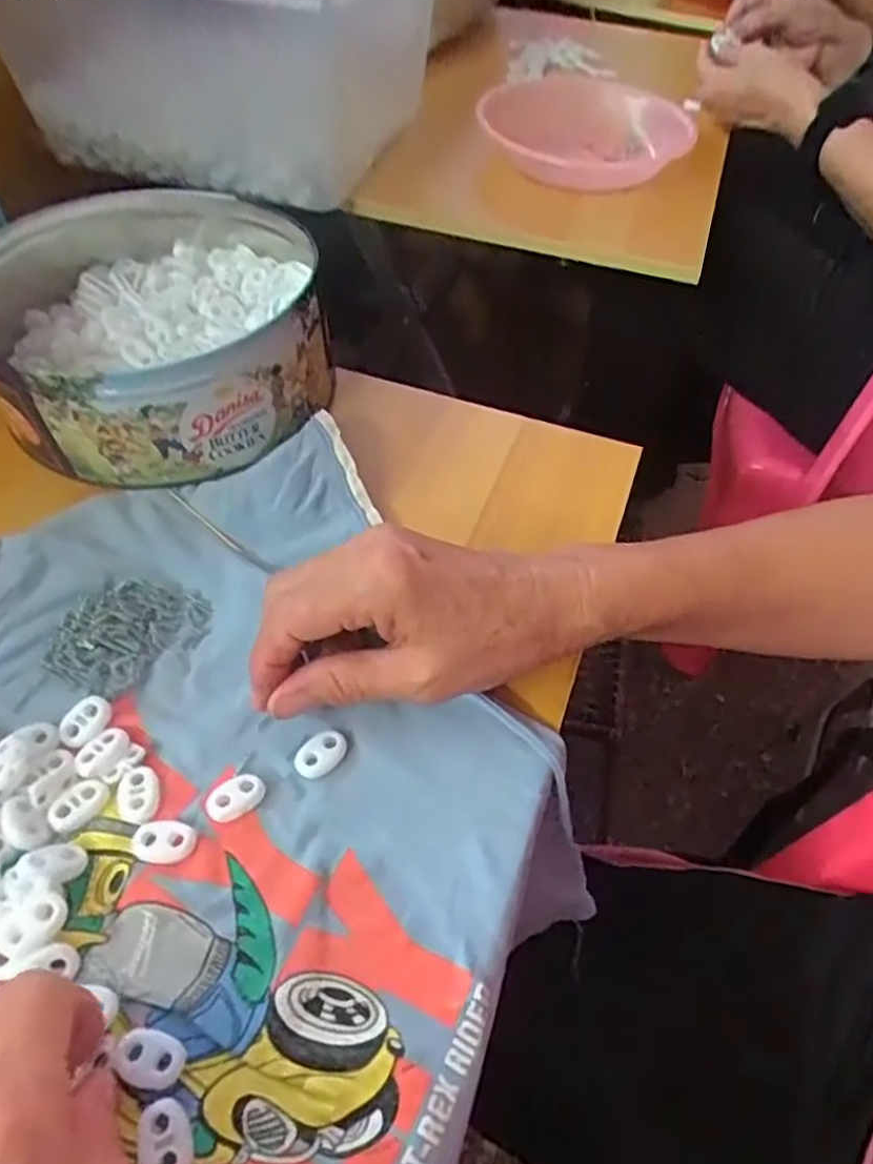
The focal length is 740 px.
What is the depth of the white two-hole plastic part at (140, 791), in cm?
29.3
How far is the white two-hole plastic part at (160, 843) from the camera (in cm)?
28.3
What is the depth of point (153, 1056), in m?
0.238
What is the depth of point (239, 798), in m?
0.291
